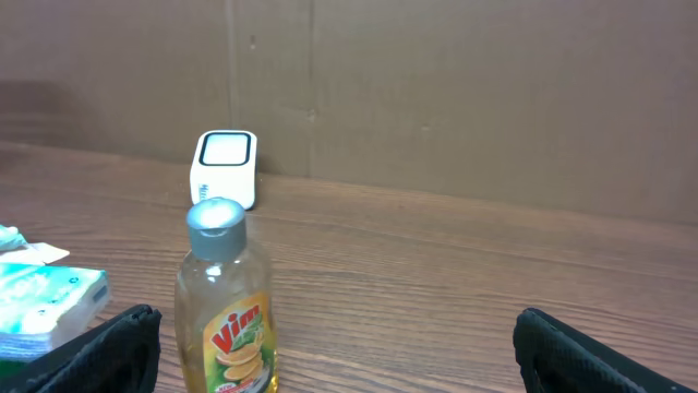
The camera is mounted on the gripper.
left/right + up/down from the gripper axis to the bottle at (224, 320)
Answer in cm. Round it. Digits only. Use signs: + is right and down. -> -7, 8
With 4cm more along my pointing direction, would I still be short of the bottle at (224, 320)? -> yes
